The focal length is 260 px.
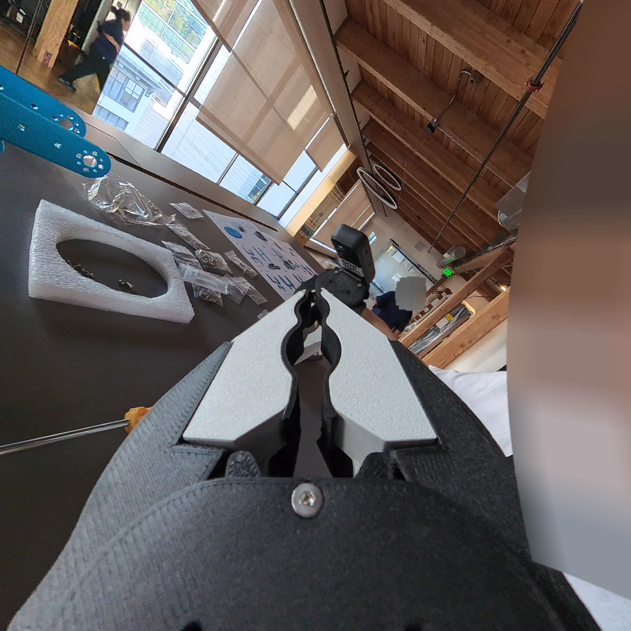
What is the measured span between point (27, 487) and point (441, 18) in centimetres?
379.0

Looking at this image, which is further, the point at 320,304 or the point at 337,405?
the point at 320,304

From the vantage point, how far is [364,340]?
9.6 cm

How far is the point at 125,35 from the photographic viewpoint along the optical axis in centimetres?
257.6

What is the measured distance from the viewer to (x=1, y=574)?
0.100 metres

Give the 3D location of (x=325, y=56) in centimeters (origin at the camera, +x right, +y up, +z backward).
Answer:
(14.2, 380.1, -387.8)

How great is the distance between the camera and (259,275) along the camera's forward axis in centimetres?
52.4

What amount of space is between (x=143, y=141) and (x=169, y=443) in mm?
4664

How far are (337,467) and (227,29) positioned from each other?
4.514m

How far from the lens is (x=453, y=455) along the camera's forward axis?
6.1 cm

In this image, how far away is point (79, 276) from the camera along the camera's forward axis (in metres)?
0.205

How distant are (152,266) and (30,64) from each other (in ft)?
11.227

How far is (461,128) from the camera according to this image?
3.448 m

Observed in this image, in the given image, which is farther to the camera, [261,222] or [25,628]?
[261,222]

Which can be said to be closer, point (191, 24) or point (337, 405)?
point (337, 405)

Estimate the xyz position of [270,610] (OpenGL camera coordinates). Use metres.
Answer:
(-0.007, -0.043, -0.038)

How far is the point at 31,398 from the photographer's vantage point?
143mm

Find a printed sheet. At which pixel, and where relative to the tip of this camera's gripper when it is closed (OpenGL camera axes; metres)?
[269,259], offset (-0.106, 0.116, -0.468)
